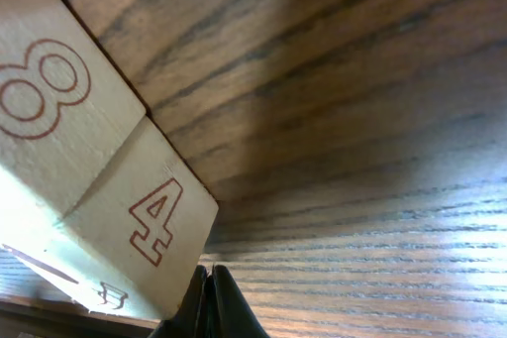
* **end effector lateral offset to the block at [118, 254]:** left 15 mm
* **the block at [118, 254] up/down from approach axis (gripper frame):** up 33 mm
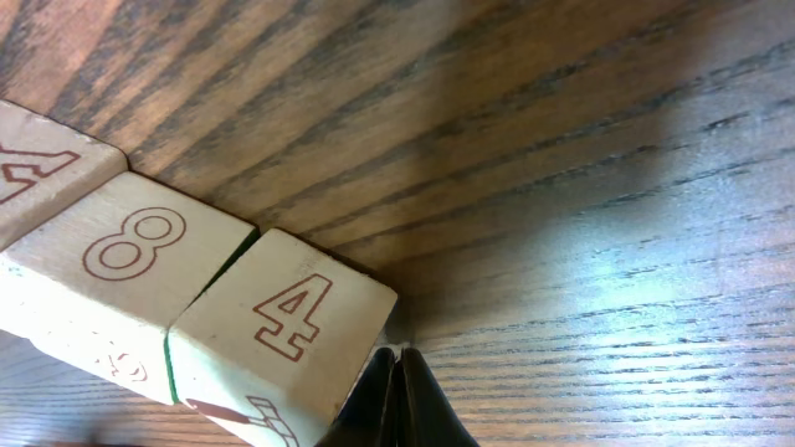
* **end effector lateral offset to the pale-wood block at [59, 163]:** left 66 mm
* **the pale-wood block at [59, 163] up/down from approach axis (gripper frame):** up 49 mm
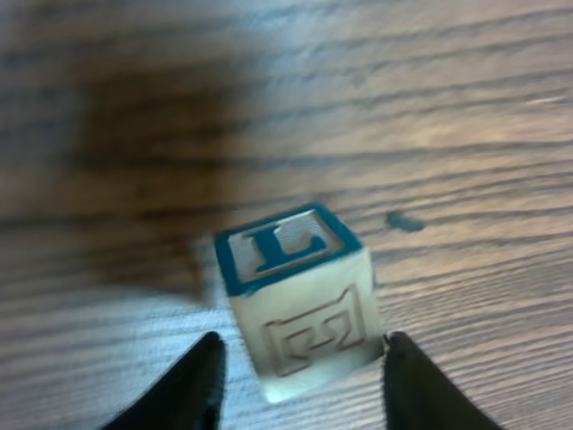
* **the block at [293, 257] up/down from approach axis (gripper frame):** up 29 mm
